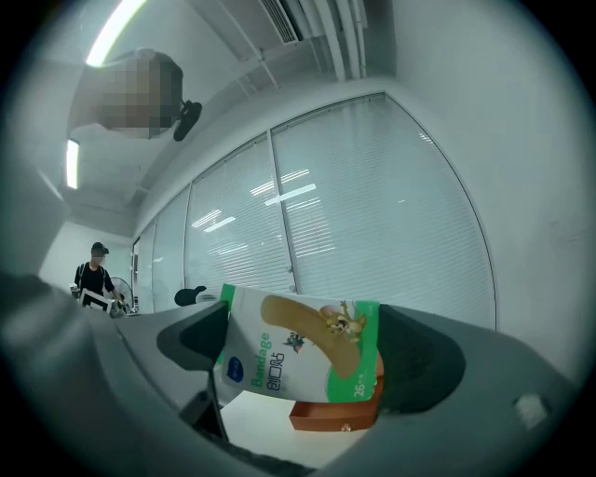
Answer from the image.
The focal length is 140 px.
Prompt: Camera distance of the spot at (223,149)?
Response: 1169 mm

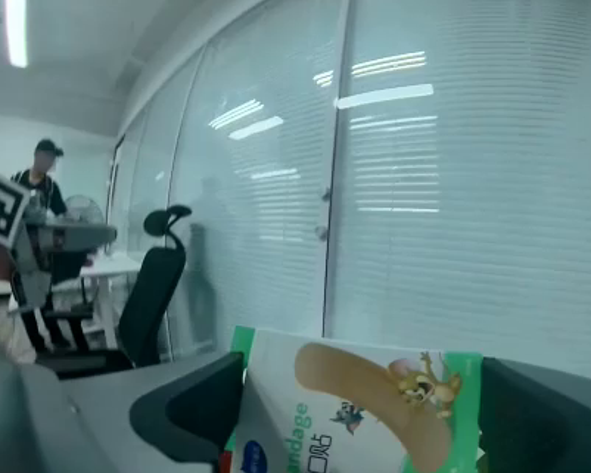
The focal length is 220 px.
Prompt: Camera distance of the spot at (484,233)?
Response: 340 mm

